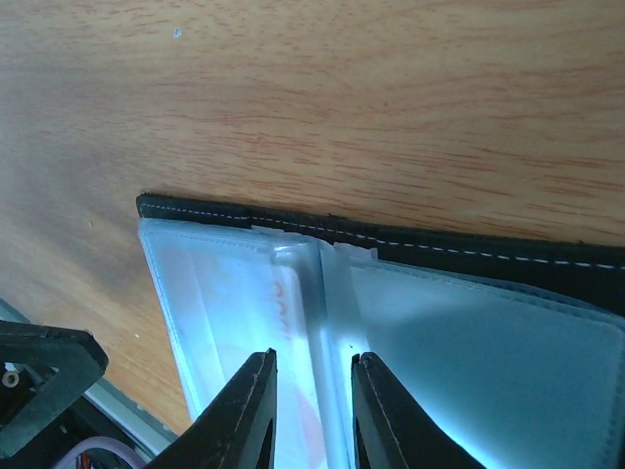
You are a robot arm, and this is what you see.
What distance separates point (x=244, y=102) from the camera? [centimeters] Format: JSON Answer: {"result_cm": 9.9}
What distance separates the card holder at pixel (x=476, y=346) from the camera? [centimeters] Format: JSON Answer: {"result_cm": 8.0}
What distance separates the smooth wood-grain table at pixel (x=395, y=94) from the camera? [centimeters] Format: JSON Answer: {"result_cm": 7.6}
